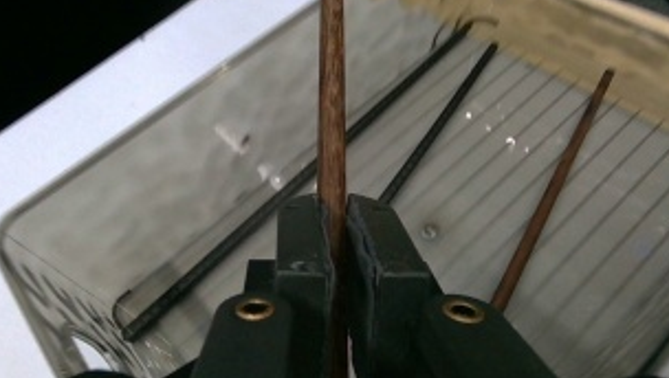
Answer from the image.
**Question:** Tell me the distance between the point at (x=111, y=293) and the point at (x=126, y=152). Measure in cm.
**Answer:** 7.4 cm

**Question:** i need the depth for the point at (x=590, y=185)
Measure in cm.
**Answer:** 22.2 cm

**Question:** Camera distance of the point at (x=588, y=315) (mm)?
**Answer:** 192 mm

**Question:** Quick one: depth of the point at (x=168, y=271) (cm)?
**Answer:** 21.4 cm

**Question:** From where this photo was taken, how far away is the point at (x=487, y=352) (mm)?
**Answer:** 63 mm

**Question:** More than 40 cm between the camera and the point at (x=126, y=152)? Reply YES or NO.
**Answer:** NO

